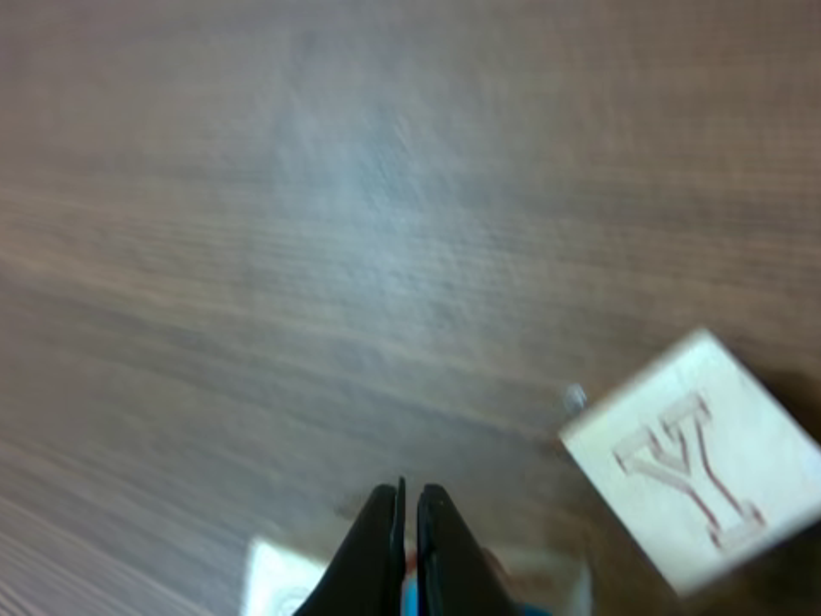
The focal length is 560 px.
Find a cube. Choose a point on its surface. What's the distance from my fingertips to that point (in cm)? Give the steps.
Where the fingertips would meet: pixel (409, 510), depth ≈ 9.5 cm
Cube: pixel (714, 478), depth ≈ 8.6 cm
Forward = object depth - fingertip depth = 8.6 - 9.5 = -0.9 cm
Right of the fingertips ≈ 4.8 cm
Down from the fingertips ≈ -0.8 cm
Distance = √(forward² + right² + down²) = √((-0.9)² + 4.8² + (-0.8)²) = 4.9 cm
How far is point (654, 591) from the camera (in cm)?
11.6
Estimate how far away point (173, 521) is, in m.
0.180
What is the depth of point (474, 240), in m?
0.142
